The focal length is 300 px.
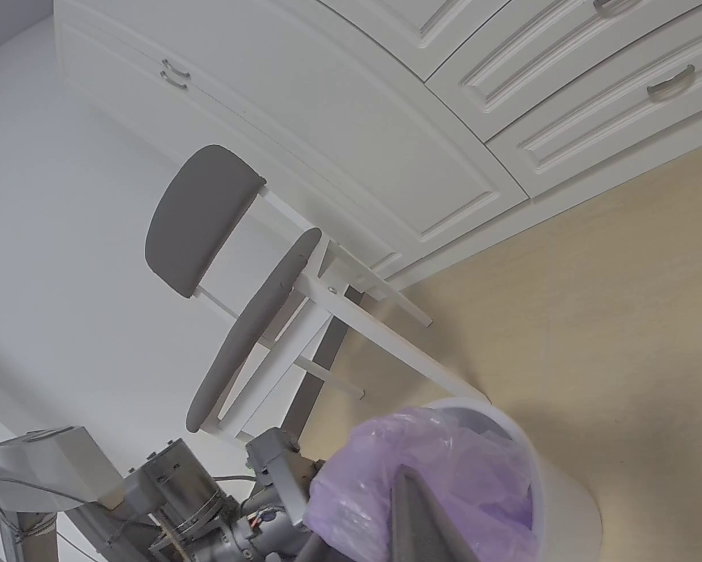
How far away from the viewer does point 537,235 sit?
0.671 m

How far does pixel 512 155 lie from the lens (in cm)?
58.5

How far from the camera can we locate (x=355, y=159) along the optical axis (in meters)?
0.776

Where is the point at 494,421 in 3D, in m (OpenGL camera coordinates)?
(0.119, -0.116, -0.212)

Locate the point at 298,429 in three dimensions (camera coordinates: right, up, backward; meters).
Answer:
(-0.229, -0.614, -1.145)

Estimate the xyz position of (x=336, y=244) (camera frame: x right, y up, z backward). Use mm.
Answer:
(-36, 90, -743)

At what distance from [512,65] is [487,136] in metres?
0.164

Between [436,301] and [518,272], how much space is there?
0.296m

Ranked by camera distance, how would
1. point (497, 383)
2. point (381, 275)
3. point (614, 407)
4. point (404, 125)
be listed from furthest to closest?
point (381, 275), point (404, 125), point (497, 383), point (614, 407)

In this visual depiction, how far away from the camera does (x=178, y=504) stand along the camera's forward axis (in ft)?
0.506

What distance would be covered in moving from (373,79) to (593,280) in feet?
2.005

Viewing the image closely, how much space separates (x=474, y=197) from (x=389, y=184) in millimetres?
231

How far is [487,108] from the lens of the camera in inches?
20.95

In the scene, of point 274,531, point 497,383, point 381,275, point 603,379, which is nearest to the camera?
point 274,531

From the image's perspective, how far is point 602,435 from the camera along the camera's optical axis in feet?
0.931

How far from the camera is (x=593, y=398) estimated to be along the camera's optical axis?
0.328 m

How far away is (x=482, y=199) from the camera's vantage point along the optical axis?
71.2cm

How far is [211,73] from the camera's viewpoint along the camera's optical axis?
27.82 inches

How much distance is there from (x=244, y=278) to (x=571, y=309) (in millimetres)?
1178

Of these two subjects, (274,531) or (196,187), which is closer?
(274,531)

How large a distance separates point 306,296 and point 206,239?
453 millimetres

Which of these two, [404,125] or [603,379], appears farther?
[404,125]
